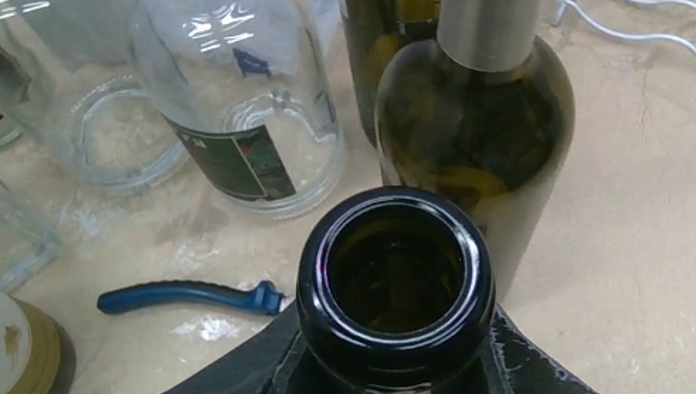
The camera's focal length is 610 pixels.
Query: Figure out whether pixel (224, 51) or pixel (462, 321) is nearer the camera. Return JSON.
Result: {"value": "pixel (462, 321)"}
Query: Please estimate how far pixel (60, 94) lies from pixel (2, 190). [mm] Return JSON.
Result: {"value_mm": 68}
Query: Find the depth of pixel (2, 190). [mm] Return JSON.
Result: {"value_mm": 375}
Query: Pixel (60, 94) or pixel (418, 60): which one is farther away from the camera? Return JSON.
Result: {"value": "pixel (60, 94)"}
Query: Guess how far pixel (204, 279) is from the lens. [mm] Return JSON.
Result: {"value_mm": 403}
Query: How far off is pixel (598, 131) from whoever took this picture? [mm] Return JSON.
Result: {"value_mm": 416}
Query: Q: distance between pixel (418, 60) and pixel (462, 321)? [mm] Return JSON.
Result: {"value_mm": 127}
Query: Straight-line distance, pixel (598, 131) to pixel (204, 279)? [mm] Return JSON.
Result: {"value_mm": 285}
